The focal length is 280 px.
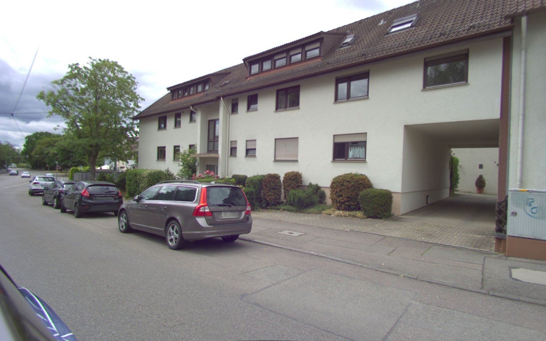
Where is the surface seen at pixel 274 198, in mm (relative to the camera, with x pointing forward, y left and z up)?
(13936, -279, -1380)

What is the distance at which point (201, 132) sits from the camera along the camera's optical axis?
20.3 metres

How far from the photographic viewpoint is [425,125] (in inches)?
446

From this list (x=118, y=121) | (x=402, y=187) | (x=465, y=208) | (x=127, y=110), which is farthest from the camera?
(x=118, y=121)

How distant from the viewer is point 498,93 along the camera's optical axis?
9.45 meters

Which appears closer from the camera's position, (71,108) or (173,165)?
(173,165)

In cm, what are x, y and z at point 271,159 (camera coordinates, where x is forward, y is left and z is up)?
(1613, -16, 53)

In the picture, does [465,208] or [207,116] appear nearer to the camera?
[465,208]

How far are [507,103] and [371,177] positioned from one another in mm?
5139

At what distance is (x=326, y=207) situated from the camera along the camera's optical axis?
41.6 feet

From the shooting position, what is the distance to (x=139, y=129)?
29097 mm

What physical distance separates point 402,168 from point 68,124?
94.3 feet

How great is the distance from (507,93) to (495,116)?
2.49 feet

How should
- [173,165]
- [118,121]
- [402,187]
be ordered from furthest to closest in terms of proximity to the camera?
[118,121] → [173,165] → [402,187]

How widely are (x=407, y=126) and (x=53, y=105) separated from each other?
29614 mm

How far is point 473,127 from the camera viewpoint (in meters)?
11.4

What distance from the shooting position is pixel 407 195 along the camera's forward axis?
12.1 meters

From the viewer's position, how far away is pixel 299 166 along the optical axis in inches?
583

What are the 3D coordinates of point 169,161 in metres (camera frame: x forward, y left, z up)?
(24.76, 8.65, 0.68)

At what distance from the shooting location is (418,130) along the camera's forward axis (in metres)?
12.5

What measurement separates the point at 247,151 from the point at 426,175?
9.95 meters

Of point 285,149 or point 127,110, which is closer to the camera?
point 285,149

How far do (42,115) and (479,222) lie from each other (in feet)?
118
